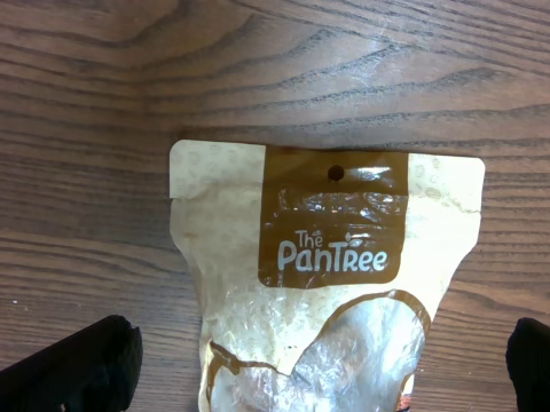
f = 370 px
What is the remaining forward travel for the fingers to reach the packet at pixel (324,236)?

3.1 in

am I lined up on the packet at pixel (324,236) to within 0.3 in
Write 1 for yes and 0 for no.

0

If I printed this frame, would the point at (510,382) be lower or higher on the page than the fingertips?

lower

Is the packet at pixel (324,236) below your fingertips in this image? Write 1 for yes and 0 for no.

0

